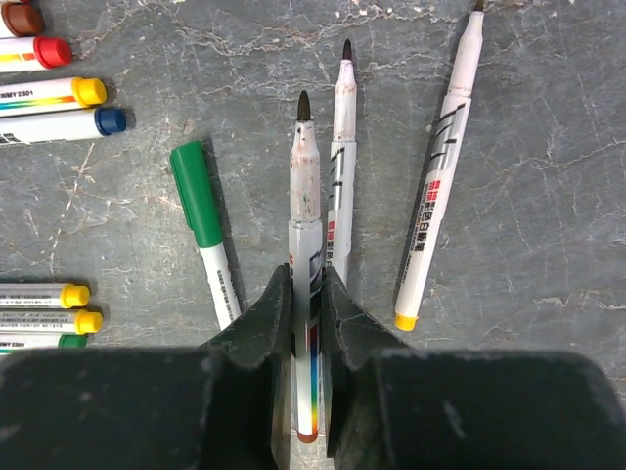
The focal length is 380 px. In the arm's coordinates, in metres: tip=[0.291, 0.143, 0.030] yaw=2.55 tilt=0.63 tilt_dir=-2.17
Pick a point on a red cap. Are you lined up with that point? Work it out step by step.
Red cap: pixel (53, 53)
Going straight down, the gripper lands at: (308, 279)
Offset right in the picture: about -0.090 m
Offset up in the picture: about 0.083 m
Picture right, in the arm's axes = (cos(yaw), sin(yaw)) = (cos(2.55), sin(2.55)) = (-0.830, 0.558)
Picture up, in the arm's axes = (-sin(yaw), cos(yaw)) = (-0.558, -0.830)
Move = offset right * picture right + offset up * picture up = -0.090 * (-0.830, 0.558) + 0.083 * (-0.558, -0.830) = (0.028, -0.119) m
New position = tip + move = (0.291, 0.143) + (0.028, -0.119) = (0.319, 0.024) m
Length of the move = sqrt(0.028^2 + (-0.119)^2) = 0.122 m
Lined up (within 0.02 m)? 0.122 >= 0.02, so no
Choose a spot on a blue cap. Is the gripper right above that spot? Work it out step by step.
Blue cap: pixel (110, 119)
Going straight down, the gripper lands at: (308, 279)
Offset right in the picture: about -0.074 m
Offset up in the picture: about 0.060 m
Picture right, in the arm's axes = (cos(yaw), sin(yaw)) = (cos(2.55), sin(2.55)) = (-0.830, 0.558)
Picture up, in the arm's axes = (-sin(yaw), cos(yaw)) = (-0.558, -0.830)
Move = offset right * picture right + offset up * picture up = -0.074 * (-0.830, 0.558) + 0.060 * (-0.558, -0.830) = (0.028, -0.091) m
New position = tip + move = (0.291, 0.143) + (0.028, -0.091) = (0.319, 0.052) m
Length of the move = sqrt(0.028^2 + (-0.091)^2) = 0.095 m
Lined up (within 0.02 m)? 0.095 >= 0.02, so no
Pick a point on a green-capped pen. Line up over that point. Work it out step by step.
Green-capped pen: pixel (188, 164)
Going straight down, the gripper lands at: (308, 279)
Offset right in the picture: about -0.046 m
Offset up in the picture: about 0.044 m
Picture right, in the arm's axes = (cos(yaw), sin(yaw)) = (cos(2.55), sin(2.55)) = (-0.830, 0.558)
Picture up, in the arm's axes = (-sin(yaw), cos(yaw)) = (-0.558, -0.830)
Move = offset right * picture right + offset up * picture up = -0.046 * (-0.830, 0.558) + 0.044 * (-0.558, -0.830) = (0.014, -0.062) m
New position = tip + move = (0.291, 0.143) + (0.014, -0.062) = (0.305, 0.081) m
Length of the move = sqrt(0.014^2 + (-0.062)^2) = 0.064 m
Lined up already (within 0.02 m)? 0.064 >= 0.02, so no
